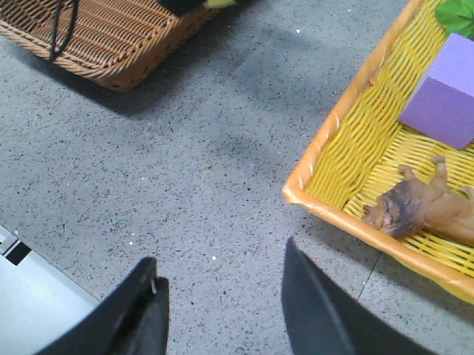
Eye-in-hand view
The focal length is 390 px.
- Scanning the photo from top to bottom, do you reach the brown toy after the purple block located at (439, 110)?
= yes
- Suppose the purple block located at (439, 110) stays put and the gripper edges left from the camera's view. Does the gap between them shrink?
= no
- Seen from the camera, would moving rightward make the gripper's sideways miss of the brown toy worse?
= no
